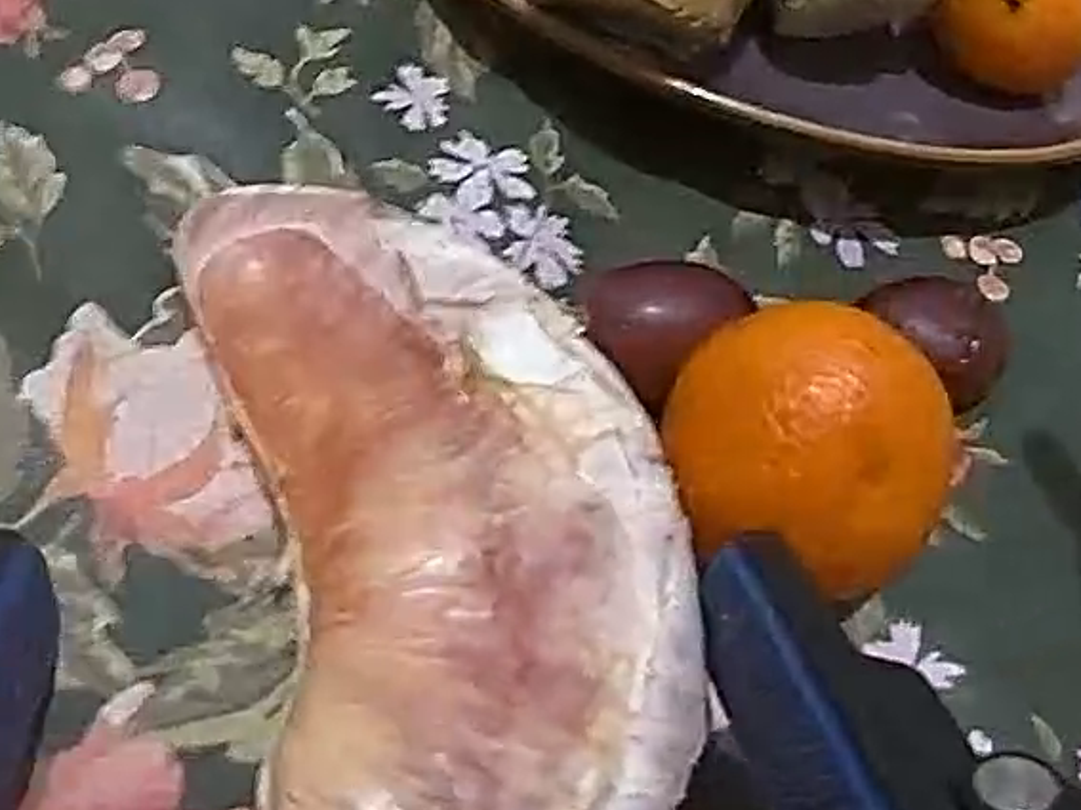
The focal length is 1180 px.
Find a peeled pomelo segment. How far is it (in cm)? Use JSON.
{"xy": [492, 736], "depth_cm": 10.2}
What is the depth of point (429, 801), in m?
0.098
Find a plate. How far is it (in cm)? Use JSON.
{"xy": [883, 90], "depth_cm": 19.7}
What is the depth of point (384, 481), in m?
0.126
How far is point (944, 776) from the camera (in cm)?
7.5
